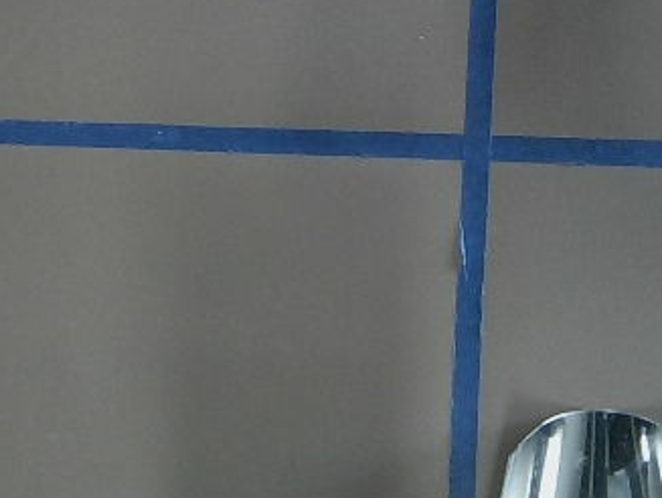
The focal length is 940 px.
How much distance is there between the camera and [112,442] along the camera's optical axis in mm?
370

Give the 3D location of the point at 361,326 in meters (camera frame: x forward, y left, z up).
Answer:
(0.355, -0.012, -0.029)

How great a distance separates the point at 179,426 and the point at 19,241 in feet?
0.317

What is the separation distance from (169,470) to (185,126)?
0.132 m

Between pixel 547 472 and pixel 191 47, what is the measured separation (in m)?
0.207

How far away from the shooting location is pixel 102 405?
0.371 metres

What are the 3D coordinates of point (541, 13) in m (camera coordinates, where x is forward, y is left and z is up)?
(0.344, -0.079, 0.089)

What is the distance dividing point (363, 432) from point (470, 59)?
14.5 cm

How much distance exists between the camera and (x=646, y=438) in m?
0.329

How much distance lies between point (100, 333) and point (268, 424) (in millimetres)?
75

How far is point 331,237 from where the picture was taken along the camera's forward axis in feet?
1.169

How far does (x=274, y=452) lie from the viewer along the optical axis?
1.181 ft

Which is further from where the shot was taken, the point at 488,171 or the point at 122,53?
the point at 122,53

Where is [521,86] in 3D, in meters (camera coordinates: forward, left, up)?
(0.345, -0.071, 0.061)

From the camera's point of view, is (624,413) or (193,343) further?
(193,343)

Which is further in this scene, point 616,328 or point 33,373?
point 33,373

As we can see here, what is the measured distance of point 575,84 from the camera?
342 millimetres

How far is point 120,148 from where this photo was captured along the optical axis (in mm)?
370

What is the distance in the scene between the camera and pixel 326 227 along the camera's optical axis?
1.170ft

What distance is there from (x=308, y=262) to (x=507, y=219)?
0.077m

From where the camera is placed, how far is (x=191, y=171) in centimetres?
36.5
